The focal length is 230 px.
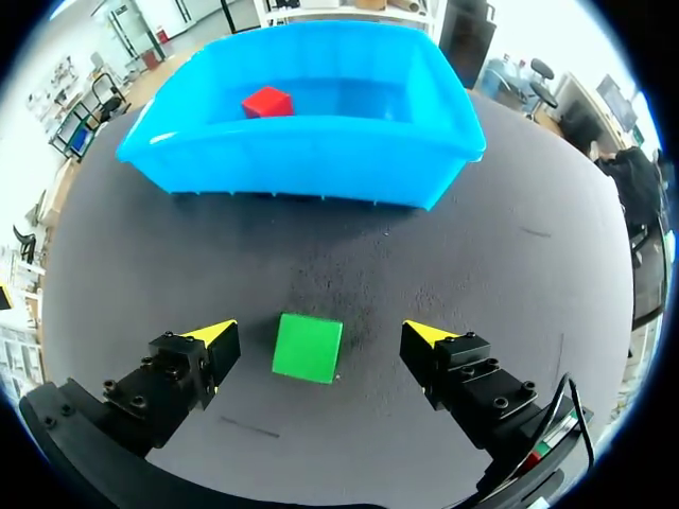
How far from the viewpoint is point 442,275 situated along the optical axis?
0.13 m

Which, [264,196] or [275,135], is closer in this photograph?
[275,135]

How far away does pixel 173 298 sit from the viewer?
135mm

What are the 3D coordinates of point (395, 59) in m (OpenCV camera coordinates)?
(0.066, -0.183, 0.154)

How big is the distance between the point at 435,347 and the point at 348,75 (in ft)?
0.80

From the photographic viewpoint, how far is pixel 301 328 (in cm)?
10.0

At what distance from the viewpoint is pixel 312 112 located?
17.6 centimetres

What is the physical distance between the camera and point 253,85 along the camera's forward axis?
0.19m

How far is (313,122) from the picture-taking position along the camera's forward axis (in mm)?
82

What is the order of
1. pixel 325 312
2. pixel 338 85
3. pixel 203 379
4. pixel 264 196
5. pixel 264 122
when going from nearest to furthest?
pixel 203 379 < pixel 264 122 < pixel 325 312 < pixel 264 196 < pixel 338 85

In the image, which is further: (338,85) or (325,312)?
(338,85)

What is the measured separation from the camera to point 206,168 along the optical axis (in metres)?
0.12

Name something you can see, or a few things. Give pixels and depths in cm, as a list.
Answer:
- green cube [308, 348]: 9.7 cm
- blue plastic box [308, 160]: 11.0 cm
- red cube [267, 101]: 14.4 cm

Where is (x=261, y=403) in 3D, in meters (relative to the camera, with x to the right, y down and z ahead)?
(-0.042, 0.099, 0.113)

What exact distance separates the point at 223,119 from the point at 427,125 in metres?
0.19

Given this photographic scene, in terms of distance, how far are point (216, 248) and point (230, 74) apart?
0.657 ft

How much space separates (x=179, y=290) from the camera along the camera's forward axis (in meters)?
0.14

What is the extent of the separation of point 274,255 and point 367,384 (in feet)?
0.33
